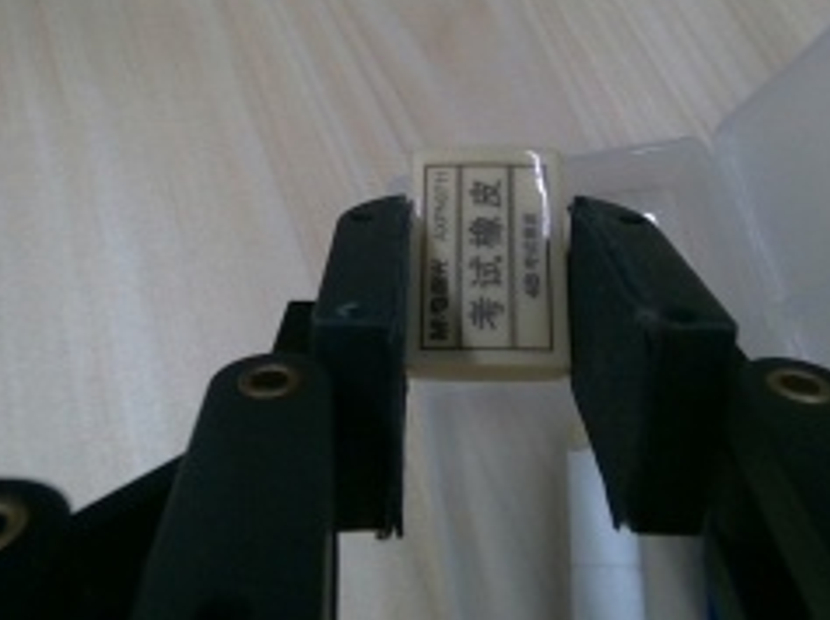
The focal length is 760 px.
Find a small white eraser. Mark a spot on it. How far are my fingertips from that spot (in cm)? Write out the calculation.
Where the fingertips would meet: at (472, 247), depth ≈ 11.2 cm
Small white eraser: at (488, 299), depth ≈ 9.0 cm
Ahead = object depth - fingertip depth = 9.0 - 11.2 = -2.2 cm
Right of the fingertips ≈ 0.0 cm
Down from the fingertips ≈ 0.5 cm
Total distance = sqrt(ahead^2 + right^2 + down^2) = sqrt((-2.2)^2 + 0.0^2 + 0.5^2) = 2.3 cm
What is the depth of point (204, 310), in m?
0.17
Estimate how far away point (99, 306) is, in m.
0.17
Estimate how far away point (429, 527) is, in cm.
15.3
